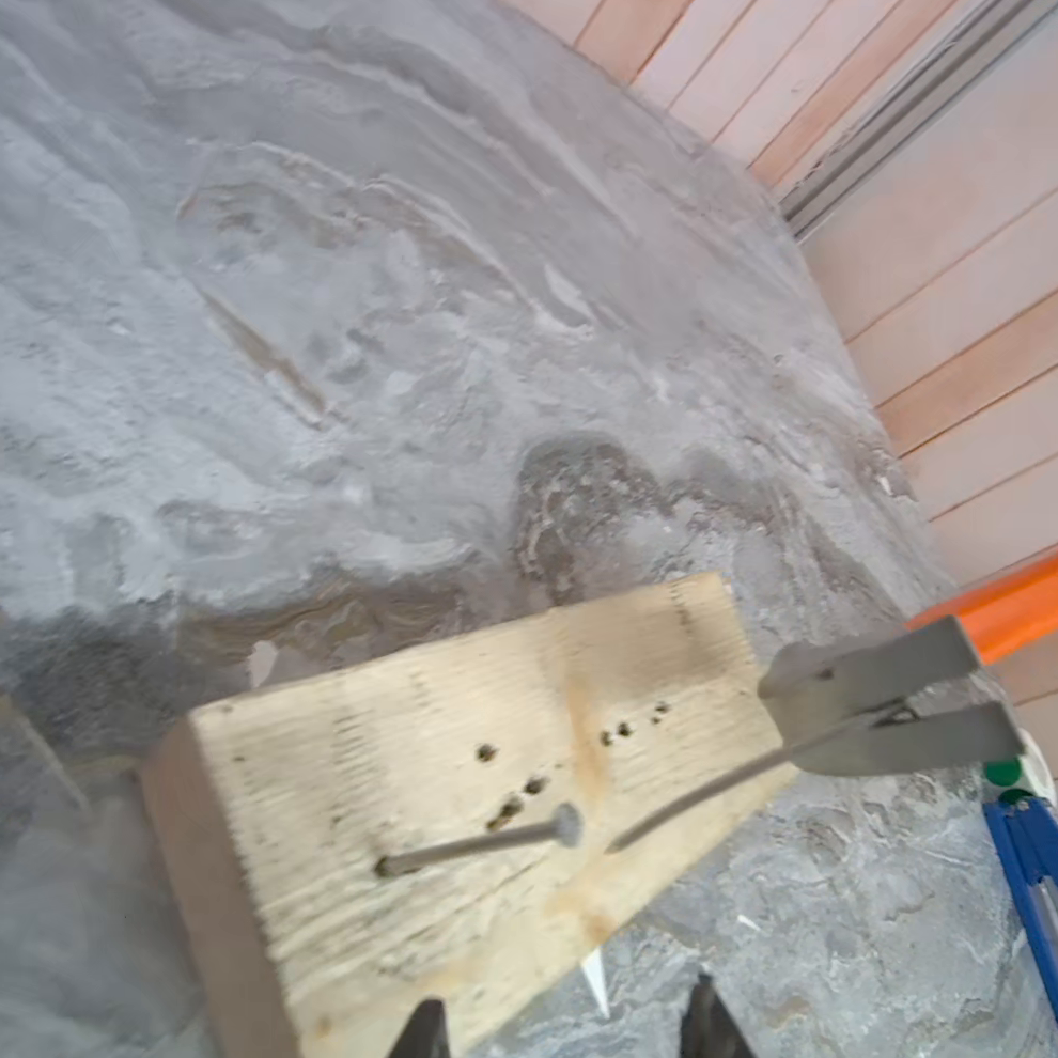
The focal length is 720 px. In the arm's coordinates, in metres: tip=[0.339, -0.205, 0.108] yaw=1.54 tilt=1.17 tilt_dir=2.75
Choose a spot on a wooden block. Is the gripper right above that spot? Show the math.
Wooden block: at (325, 773)
Where the gripper would land: (374, 1044)
Error right in the picture ~ -0.017 m
Error up in the picture ~ 0.043 m
Picture right, in the arm's axes = (cos(yaw), sin(yaw)) = (cos(1.54), sin(1.54)) = (0.031, 1.000)
Picture up, in the arm's axes = (-sin(yaw), cos(yaw)) = (-1.000, 0.031)
Move = error right * picture right + error up * picture up = -0.017 * (0.031, 1.000) + 0.043 * (-1.000, 0.031) = (-0.044, -0.016) m
New position = tip + move = (0.339, -0.205) + (-0.044, -0.016) = (0.295, -0.221) m
Distance to move = sqrt((-0.044)**2 + (-0.016)**2) = 0.047 m
Lined up (within 0.02 m)? 0.047 >= 0.02, so no
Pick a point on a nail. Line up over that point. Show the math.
Nail: at (568, 826)
Where the gripper would land: (374, 1044)
Error right in the picture ~ 0.021 m
Error up in the picture ~ 0.034 m
Picture right, in the arm's axes = (cos(yaw), sin(yaw)) = (cos(1.54), sin(1.54)) = (0.031, 1.000)
Picture up, in the arm's axes = (-sin(yaw), cos(yaw)) = (-1.000, 0.031)
Move = error right * picture right + error up * picture up = 0.021 * (0.031, 1.000) + 0.034 * (-1.000, 0.031) = (-0.033, 0.022) m
New position = tip + move = (0.339, -0.205) + (-0.033, 0.022) = (0.306, -0.183) m
Distance to move = sqrt((-0.033)**2 + 0.022**2) = 0.040 m
Lined up to begin with (within 0.02 m)? 0.040 >= 0.02, so no
